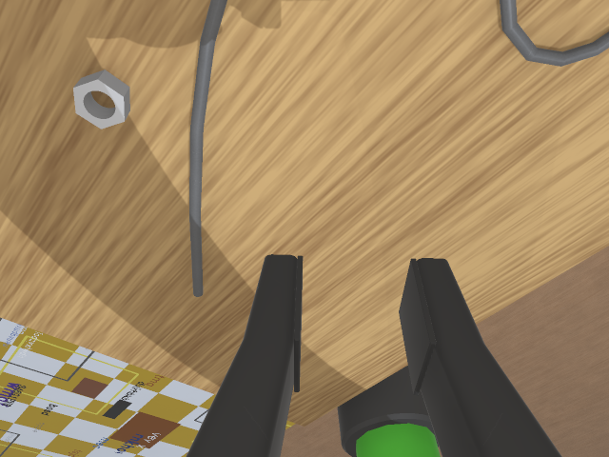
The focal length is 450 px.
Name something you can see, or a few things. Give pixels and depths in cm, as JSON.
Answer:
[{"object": "nut", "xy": [94, 108], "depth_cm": 19.1}]

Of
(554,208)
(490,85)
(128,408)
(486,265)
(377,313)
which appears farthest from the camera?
(128,408)

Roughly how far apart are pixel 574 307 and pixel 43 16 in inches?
60.75

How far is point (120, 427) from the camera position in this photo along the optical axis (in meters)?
0.39

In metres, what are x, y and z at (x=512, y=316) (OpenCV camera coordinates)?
(0.638, 0.270, 1.386)

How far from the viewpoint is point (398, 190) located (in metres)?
0.23

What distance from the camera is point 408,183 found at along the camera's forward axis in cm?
23.0

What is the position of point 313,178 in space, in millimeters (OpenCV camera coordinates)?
(5, -25, 226)

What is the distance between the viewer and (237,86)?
19.3 centimetres

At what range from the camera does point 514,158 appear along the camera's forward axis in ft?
0.73

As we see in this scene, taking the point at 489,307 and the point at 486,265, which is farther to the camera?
the point at 489,307

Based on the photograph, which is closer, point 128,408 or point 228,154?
point 228,154

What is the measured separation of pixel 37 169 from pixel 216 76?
10.0 centimetres

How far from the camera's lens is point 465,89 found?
199 millimetres

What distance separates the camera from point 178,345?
310 mm

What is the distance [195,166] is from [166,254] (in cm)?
6.8

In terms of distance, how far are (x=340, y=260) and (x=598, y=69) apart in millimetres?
154

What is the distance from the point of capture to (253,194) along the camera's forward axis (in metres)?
0.23
